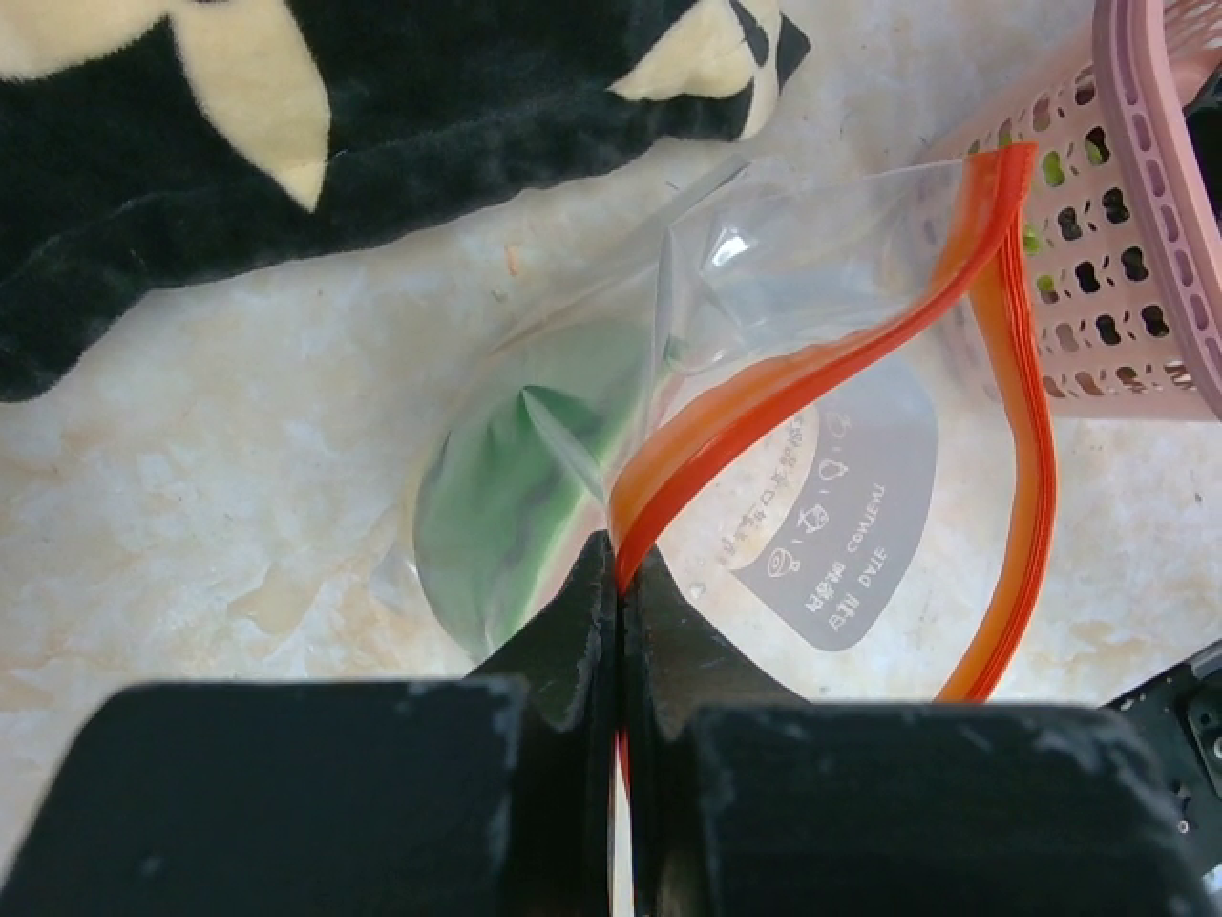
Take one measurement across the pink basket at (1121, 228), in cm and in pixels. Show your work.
Real size ≈ 15.4 cm
Edge pixels: (1074, 37), (1074, 415)
Apparent size = 415 - 37 = 378 px
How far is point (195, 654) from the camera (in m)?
0.336
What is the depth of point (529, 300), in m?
0.366
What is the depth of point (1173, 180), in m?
0.232
